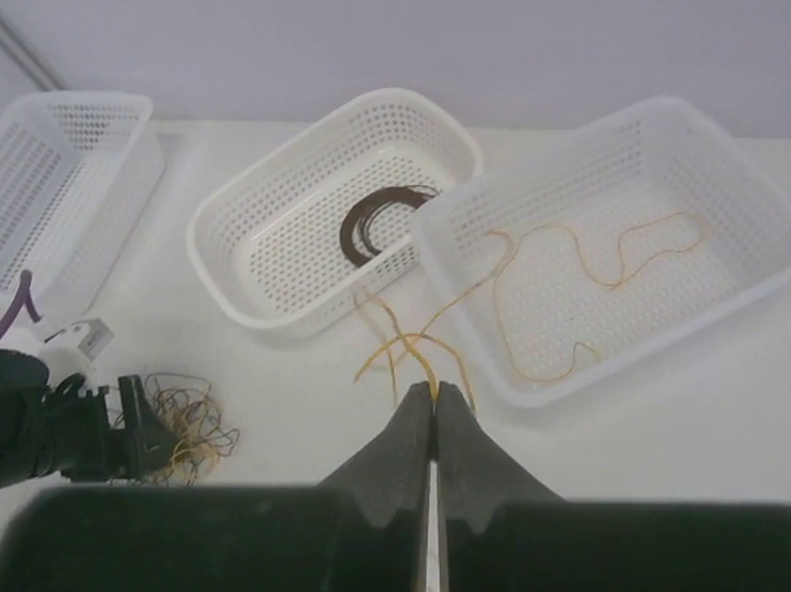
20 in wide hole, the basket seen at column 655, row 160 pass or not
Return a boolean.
true
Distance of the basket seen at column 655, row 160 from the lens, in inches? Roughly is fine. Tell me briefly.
The basket seen at column 655, row 160 appears at a camera distance of 28 in.
